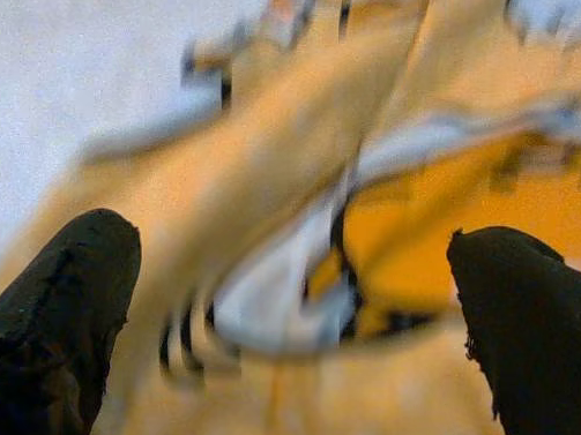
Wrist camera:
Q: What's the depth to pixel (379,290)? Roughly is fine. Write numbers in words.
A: twenty-one centimetres
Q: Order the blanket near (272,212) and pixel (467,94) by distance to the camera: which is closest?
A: the blanket near (272,212)
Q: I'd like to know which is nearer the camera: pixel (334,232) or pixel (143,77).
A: pixel (334,232)
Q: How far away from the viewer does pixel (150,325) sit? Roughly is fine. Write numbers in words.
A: twenty-two centimetres
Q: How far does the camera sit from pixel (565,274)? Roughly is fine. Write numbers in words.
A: eight centimetres
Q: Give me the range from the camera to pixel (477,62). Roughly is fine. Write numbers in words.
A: thirty-one centimetres
